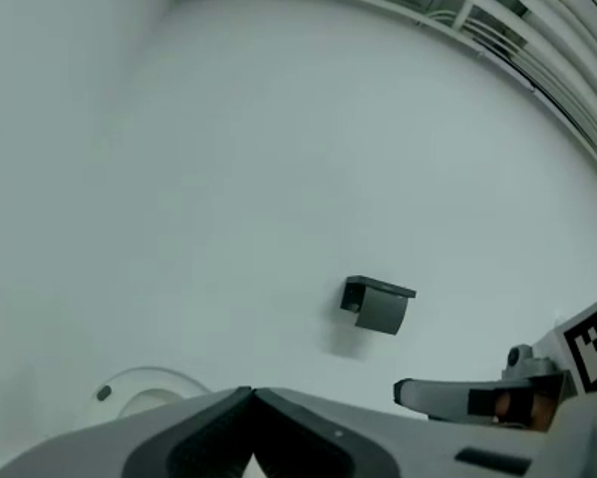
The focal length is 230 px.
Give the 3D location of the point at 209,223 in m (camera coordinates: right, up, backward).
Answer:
(-0.277, 0.056, -0.683)

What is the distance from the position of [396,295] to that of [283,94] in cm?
80.5

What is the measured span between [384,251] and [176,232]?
675 mm

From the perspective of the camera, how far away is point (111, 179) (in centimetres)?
66.2

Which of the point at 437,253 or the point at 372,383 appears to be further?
the point at 437,253

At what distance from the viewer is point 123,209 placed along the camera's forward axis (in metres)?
0.647

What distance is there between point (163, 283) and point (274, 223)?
0.397 meters

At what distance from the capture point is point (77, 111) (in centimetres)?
56.3

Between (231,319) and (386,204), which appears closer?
(231,319)

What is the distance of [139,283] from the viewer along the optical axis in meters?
0.602

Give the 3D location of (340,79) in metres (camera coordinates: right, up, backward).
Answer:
(0.191, 0.656, -0.883)

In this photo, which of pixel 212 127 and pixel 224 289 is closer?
pixel 224 289

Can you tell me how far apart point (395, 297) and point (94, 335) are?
966 millimetres

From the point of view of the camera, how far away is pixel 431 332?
71.6cm

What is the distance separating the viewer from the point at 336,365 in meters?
0.641

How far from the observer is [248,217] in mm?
706

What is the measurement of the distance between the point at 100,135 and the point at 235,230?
2.339 feet

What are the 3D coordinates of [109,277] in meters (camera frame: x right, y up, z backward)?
(-0.620, -0.108, -0.587)

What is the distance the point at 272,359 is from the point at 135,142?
0.914m

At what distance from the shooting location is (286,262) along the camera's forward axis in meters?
0.690

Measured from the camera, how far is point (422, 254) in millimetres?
766
